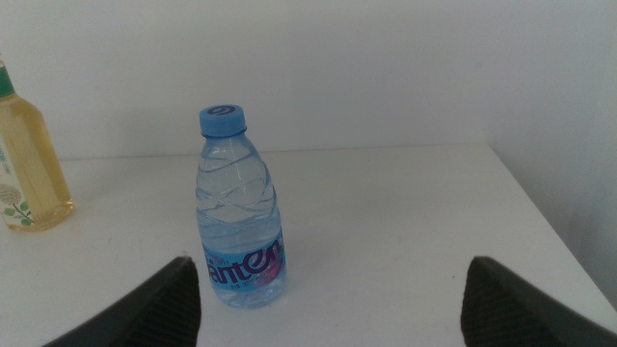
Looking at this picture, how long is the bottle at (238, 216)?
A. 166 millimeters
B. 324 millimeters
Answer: A. 166 millimeters
